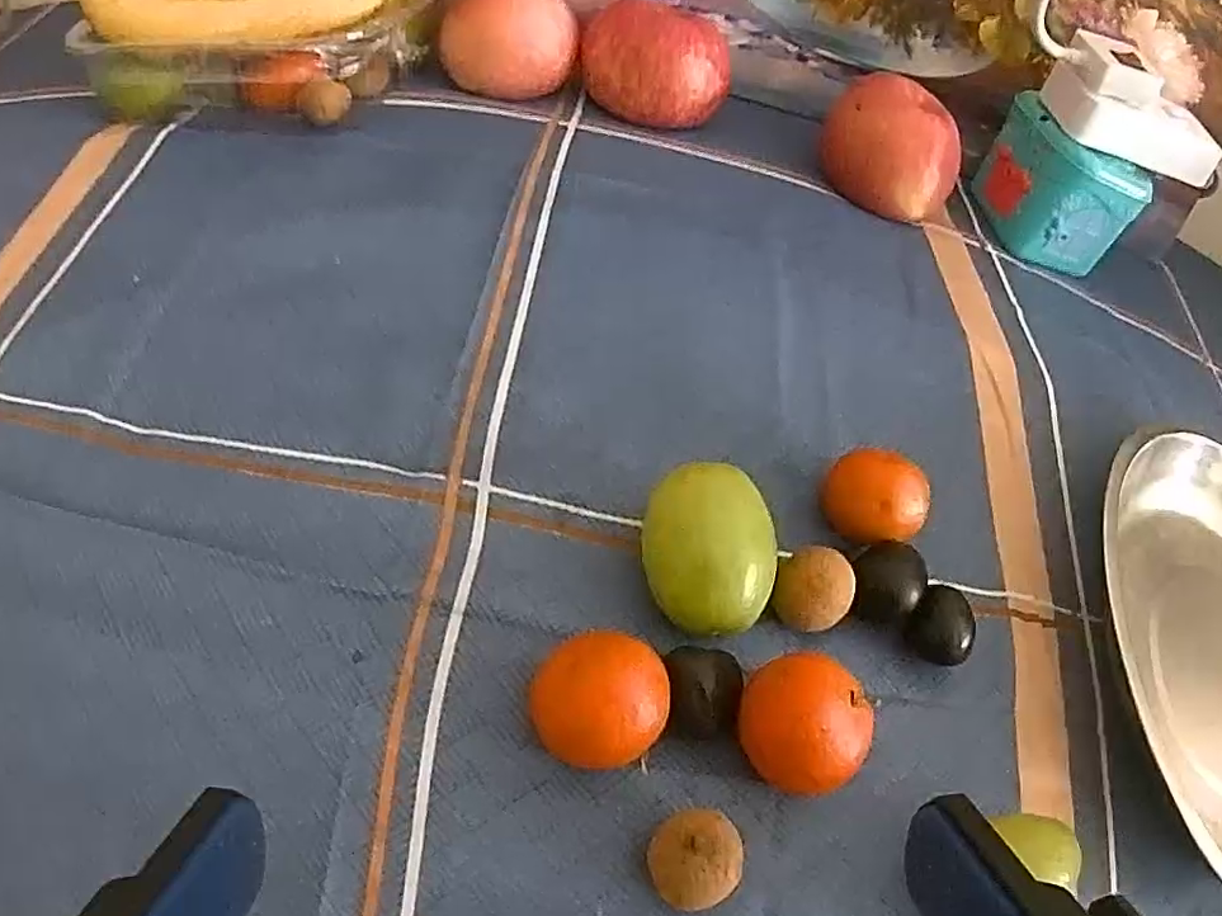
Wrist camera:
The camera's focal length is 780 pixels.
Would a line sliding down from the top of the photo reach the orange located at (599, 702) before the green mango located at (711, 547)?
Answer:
No
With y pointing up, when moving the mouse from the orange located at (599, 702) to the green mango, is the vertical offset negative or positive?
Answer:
Positive
